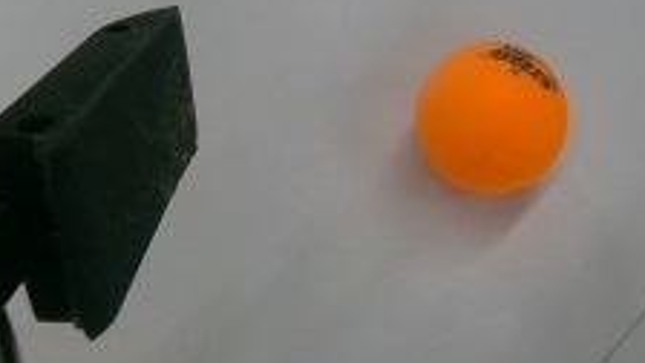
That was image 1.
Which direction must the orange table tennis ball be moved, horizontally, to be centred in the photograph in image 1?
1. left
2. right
1
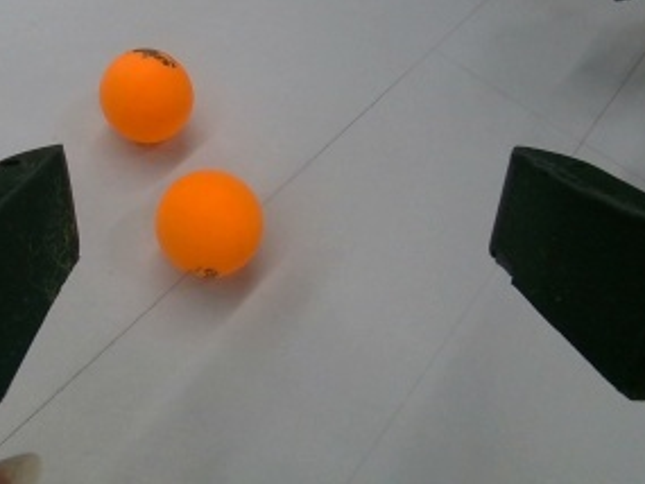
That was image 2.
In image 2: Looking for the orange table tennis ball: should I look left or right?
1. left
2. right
1
